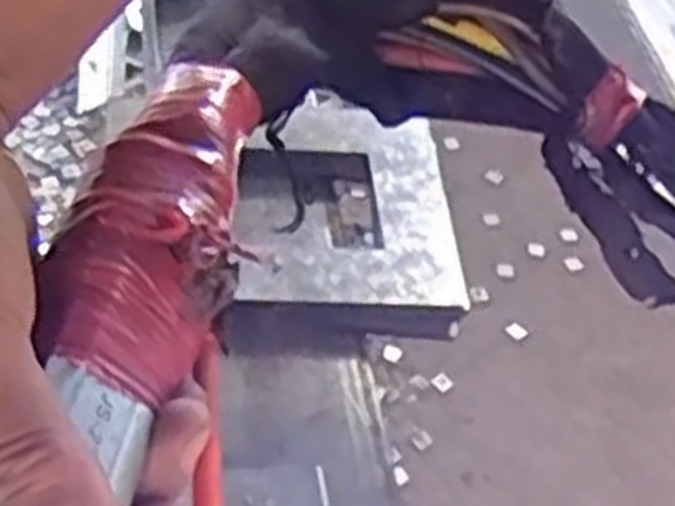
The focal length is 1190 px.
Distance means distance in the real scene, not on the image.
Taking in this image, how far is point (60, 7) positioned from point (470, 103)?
0.626ft

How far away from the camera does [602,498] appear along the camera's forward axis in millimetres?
1418

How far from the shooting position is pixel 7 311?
246mm

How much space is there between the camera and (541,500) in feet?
4.62

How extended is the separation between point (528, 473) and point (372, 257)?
3.239 ft

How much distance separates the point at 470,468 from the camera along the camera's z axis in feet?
4.62

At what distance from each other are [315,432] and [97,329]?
0.19 m

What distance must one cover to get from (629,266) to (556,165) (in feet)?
0.16

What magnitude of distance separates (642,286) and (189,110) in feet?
0.67

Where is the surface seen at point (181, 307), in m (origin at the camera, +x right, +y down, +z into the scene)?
(-0.040, 0.014, 0.303)

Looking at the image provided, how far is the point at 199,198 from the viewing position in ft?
1.06

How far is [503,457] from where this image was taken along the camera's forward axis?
1.43 meters

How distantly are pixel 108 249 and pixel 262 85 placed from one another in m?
0.10

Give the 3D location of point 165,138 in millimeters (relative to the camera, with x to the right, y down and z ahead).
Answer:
(-49, -32, 332)

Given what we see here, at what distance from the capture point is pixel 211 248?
312 mm

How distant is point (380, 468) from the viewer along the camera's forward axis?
1.480 ft

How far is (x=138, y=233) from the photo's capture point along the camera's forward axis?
0.992 feet

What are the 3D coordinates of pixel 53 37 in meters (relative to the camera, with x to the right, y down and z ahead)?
(-0.075, -0.057, 0.310)
